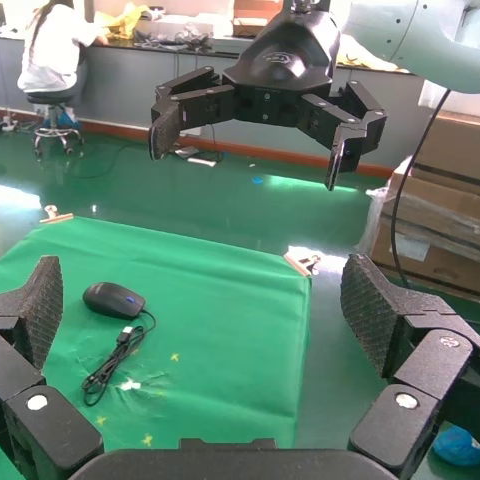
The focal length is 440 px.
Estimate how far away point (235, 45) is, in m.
2.898
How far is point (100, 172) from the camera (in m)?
3.032
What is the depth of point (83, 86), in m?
3.519
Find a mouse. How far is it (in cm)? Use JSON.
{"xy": [112, 299], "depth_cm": 74.4}
